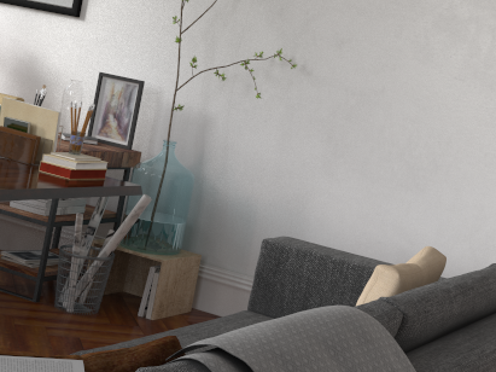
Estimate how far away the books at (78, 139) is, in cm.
559.2
